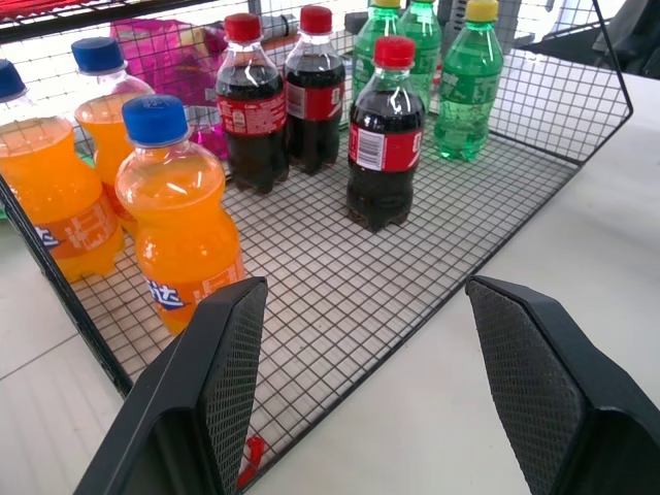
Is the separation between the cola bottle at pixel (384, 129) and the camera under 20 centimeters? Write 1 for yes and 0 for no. 0
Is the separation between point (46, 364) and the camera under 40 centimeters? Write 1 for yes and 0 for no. 1
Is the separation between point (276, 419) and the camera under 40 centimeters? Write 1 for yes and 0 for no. 1
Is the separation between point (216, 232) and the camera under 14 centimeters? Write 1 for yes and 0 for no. 0
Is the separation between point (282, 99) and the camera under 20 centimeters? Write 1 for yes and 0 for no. 0
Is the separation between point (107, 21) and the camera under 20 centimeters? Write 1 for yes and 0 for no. 1
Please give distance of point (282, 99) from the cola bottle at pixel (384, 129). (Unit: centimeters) around 11.1 centimeters
